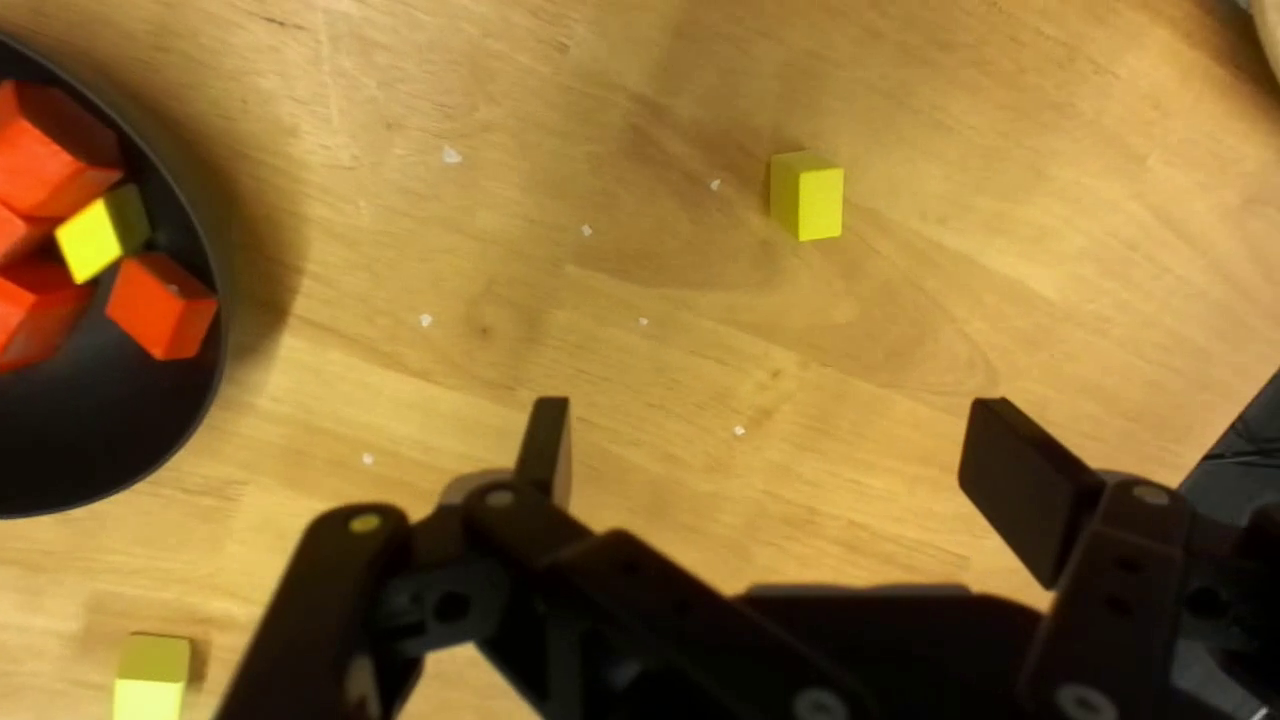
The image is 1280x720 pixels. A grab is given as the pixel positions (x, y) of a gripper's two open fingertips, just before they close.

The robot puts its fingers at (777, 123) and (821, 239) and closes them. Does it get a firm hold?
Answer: Yes

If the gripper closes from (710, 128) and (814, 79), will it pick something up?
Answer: No

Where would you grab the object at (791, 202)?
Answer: [[720, 206], [866, 172]]

